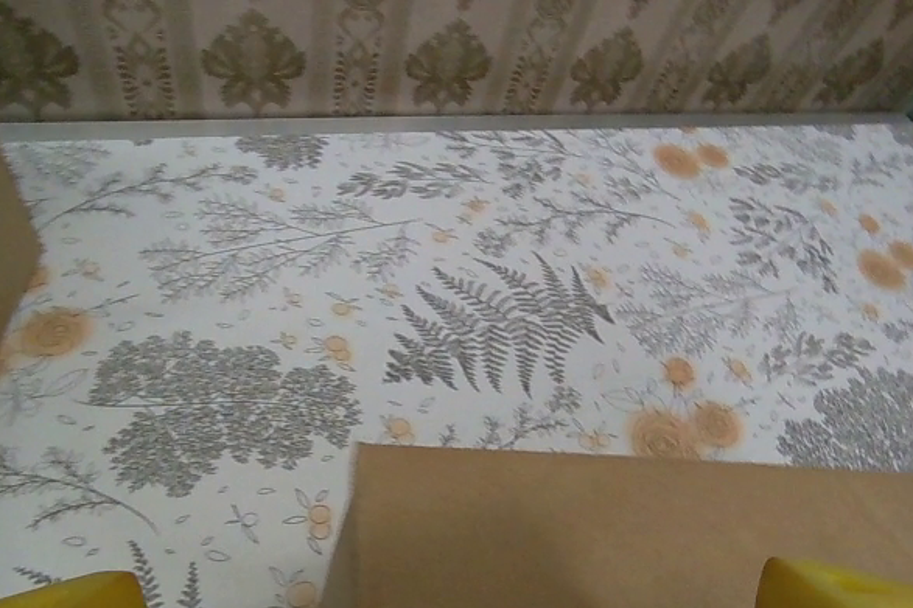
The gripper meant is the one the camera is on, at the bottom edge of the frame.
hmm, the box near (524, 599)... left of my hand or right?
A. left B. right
B.
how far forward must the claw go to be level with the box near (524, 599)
1.3 cm
